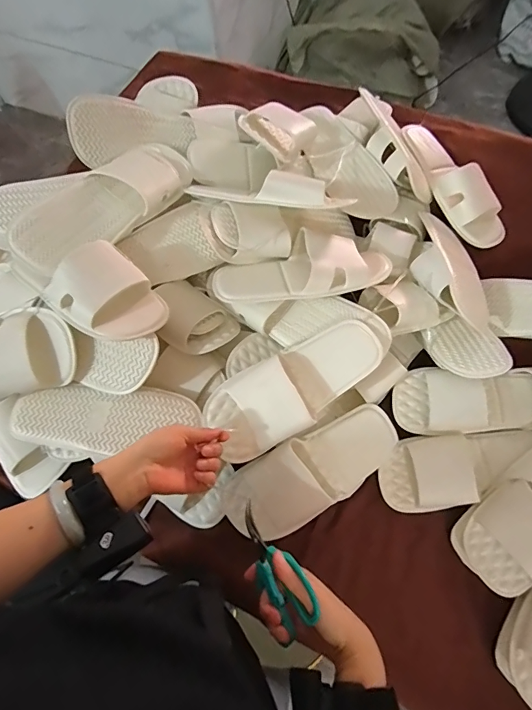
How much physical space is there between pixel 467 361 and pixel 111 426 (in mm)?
505

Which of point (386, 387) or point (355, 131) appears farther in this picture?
point (355, 131)

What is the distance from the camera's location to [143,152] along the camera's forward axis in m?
0.68

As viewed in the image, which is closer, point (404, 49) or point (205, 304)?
point (205, 304)

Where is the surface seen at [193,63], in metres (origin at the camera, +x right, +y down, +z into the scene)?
(-0.166, -0.667, 0.940)

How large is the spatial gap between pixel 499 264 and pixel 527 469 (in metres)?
0.35

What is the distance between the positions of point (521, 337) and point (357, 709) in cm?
54.9

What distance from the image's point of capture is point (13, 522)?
14.74 inches

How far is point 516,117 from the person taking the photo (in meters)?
1.80

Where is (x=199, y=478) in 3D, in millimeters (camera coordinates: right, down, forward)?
(-77, 142, 471)

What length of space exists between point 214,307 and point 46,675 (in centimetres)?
49.3

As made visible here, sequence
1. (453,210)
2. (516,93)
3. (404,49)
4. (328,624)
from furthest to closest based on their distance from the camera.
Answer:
1. (516,93)
2. (404,49)
3. (453,210)
4. (328,624)

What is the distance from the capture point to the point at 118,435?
0.55 meters

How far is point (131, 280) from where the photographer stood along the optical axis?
54.0 cm

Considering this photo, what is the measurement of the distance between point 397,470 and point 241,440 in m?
0.24

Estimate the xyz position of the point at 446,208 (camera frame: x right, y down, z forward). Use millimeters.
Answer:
(321, -260, 740)

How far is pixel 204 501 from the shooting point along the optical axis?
60.9cm

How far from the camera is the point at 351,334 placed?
59.5 cm

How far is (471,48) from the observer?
2.17 m

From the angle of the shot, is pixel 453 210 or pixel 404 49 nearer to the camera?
pixel 453 210

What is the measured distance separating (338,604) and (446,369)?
369 millimetres

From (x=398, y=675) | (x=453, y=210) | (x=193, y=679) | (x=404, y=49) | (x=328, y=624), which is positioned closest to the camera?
(x=193, y=679)

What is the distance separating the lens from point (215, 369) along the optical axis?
62.3cm
